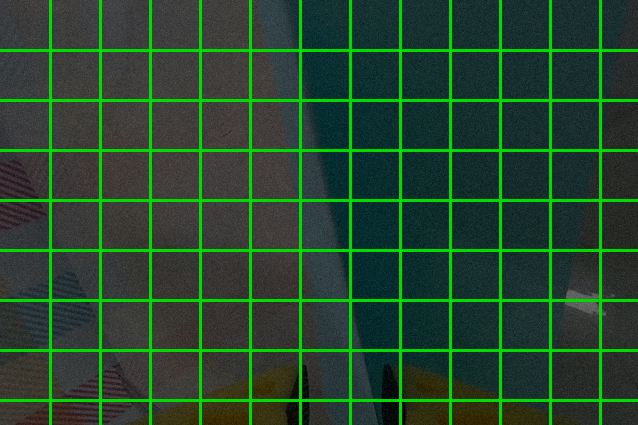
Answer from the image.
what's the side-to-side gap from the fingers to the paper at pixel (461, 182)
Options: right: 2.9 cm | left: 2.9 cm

right: 2.9 cm

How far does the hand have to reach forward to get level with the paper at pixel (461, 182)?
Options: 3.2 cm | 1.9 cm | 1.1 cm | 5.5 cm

3.2 cm

